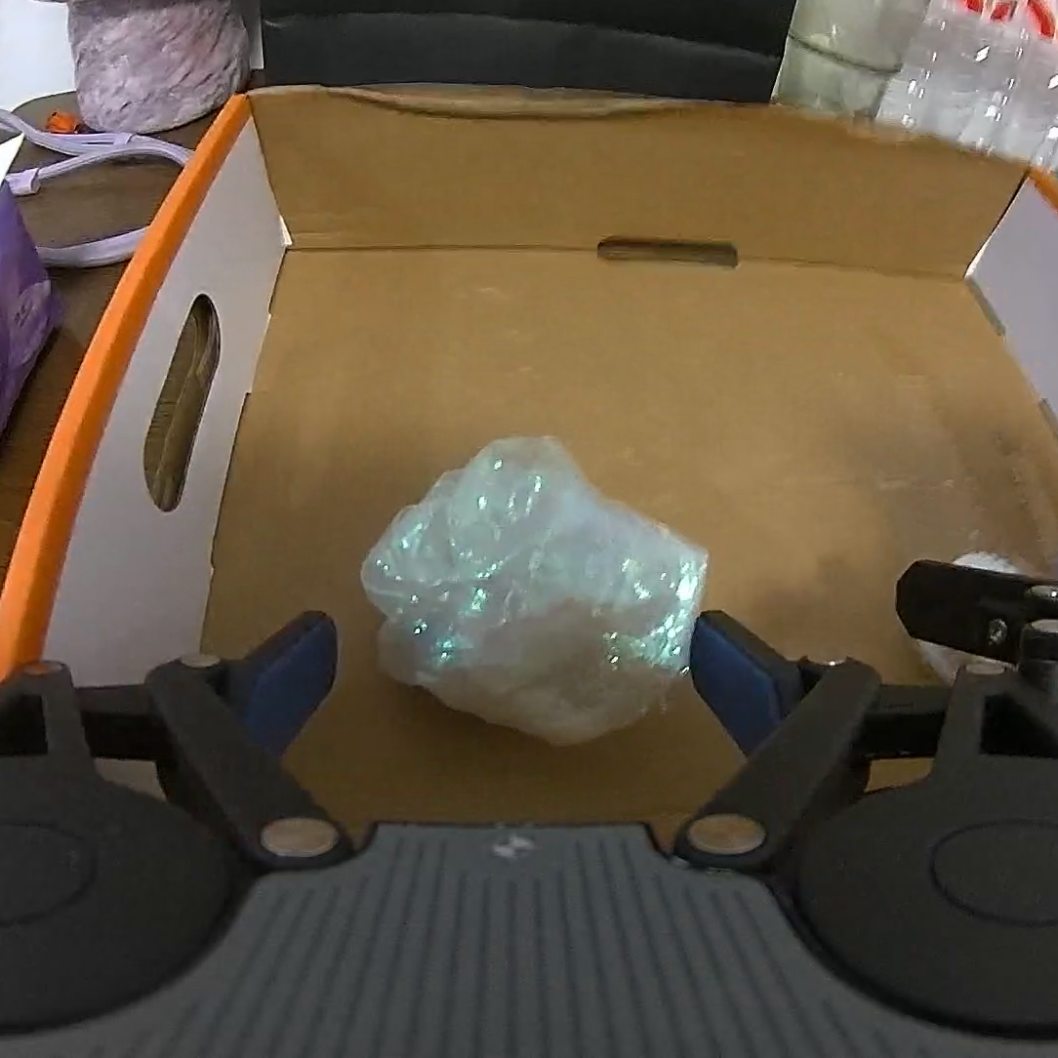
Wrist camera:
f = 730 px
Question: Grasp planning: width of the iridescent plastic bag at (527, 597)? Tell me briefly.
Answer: The iridescent plastic bag at (527, 597): about 0.065 meters.

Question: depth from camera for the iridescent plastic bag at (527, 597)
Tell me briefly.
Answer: It's roughly 0.135 meters from the lens.

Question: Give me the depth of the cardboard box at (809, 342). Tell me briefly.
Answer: Approximately 0.262 meters.

